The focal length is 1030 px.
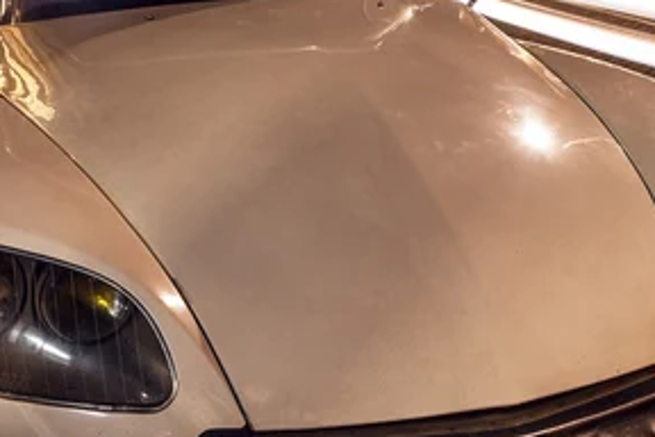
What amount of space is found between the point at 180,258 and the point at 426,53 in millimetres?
1163

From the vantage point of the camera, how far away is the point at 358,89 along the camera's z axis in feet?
8.99

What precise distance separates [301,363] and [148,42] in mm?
1463

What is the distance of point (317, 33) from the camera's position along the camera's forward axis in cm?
316

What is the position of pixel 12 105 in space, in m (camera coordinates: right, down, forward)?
(-0.80, -0.29, 2.79)

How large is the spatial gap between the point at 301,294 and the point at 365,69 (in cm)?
94

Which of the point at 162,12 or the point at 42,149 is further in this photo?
the point at 162,12

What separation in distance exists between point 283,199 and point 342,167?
175 mm

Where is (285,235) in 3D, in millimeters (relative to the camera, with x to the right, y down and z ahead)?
(-87, 37, 2238)

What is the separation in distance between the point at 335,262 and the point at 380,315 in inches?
6.1

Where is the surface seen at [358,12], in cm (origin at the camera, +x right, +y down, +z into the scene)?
(10, -68, 342)

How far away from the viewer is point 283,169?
2.42m

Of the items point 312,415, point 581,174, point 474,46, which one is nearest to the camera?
point 312,415

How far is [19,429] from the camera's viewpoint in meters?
2.12

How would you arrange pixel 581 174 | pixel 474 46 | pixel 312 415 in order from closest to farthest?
pixel 312 415 < pixel 581 174 < pixel 474 46

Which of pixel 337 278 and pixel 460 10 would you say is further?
pixel 460 10

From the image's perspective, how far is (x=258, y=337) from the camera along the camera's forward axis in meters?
2.08

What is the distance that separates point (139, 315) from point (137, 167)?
44cm

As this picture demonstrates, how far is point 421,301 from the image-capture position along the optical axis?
7.00ft

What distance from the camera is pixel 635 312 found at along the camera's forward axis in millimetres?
2225

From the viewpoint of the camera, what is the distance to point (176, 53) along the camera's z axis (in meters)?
3.05

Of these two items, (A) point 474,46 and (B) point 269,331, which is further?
(A) point 474,46

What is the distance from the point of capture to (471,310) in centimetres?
213
